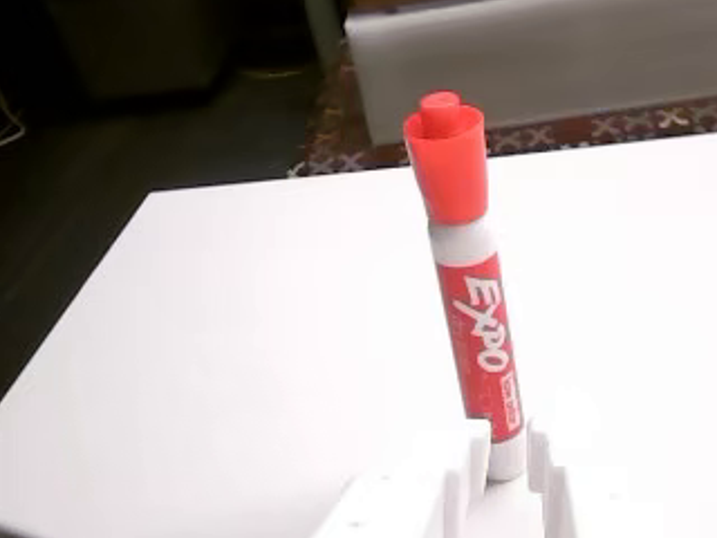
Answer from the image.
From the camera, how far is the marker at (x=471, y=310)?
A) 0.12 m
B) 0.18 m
B)
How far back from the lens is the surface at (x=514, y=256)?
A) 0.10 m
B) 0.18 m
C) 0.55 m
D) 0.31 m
D)
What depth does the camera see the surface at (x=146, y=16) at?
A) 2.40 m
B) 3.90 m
A)
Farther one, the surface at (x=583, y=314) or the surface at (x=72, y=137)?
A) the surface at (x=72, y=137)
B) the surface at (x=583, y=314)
A)
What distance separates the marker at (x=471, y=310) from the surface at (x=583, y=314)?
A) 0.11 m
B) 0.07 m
A)
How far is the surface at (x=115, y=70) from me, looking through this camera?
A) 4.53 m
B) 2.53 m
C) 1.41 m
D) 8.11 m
B)
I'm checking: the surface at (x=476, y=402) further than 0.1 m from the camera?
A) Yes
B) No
A)
